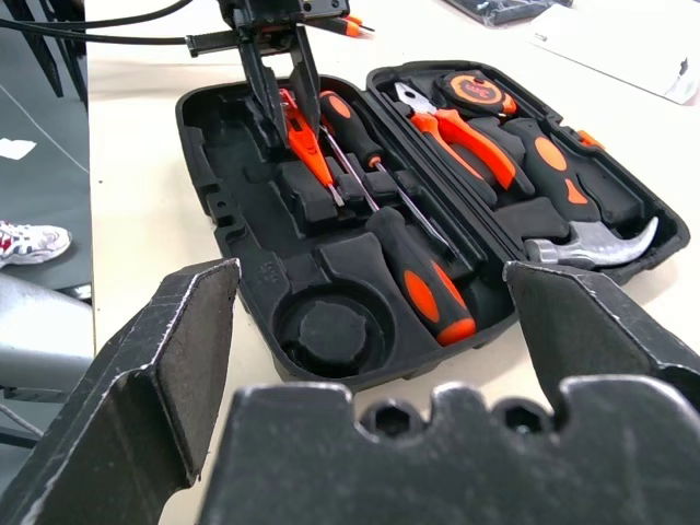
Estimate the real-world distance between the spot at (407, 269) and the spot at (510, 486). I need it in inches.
I'd say 7.6 in.
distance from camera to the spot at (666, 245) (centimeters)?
Somewhere near 26.6 cm.
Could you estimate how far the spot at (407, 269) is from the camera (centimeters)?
I'd estimate 23.1 cm.
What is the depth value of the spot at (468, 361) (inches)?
It's 8.7 in away.
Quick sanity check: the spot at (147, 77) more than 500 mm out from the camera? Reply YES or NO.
NO
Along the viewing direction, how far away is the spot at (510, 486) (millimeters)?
Estimated at 40 mm.
